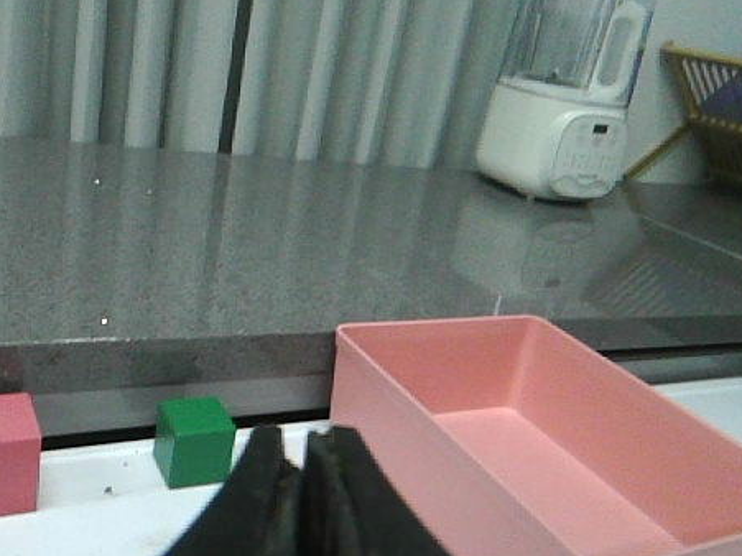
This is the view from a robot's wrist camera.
As the frame is displayed, does the pink bin at column 639, row 535 sit down or up from the green cube at column 193, row 428?
Down
For the green cube at column 193, row 428 to end up at the pink bin at column 639, row 535, does it shift right or left?
Right
Suppose the fingers open to 8cm. Is the green cube at column 193, row 428 too wide to slip between them? Yes or no?
No
